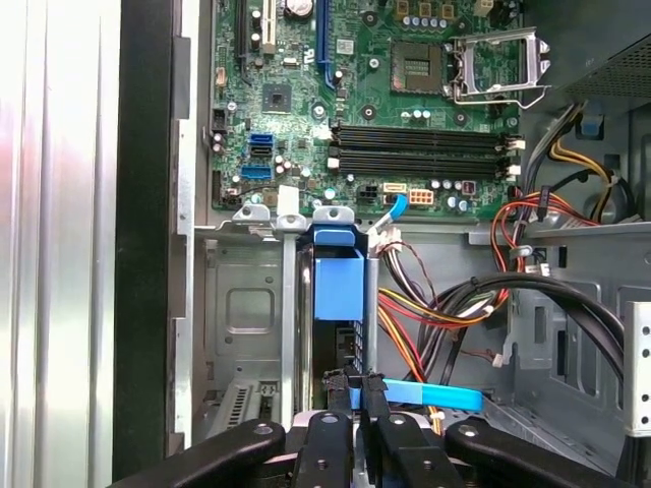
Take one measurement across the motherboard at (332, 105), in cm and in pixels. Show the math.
True size ≈ 24.2 cm
Opposite edges: (213, 104), (517, 109)
Apparent size = √((517 - 213)² + (109 - 104)²) = 304 px
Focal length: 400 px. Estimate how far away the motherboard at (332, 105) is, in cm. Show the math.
Depth = focal length · true size / apparent size = 400 · 24.2 / 304 = 31.8 cm
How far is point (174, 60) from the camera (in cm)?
15.3
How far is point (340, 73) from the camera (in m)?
0.302
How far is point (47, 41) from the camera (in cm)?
30.9
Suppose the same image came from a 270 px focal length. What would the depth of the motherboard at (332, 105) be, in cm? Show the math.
Depth = focal length · true size / apparent size = 270 · 24.2 / 304 = 21.5 cm
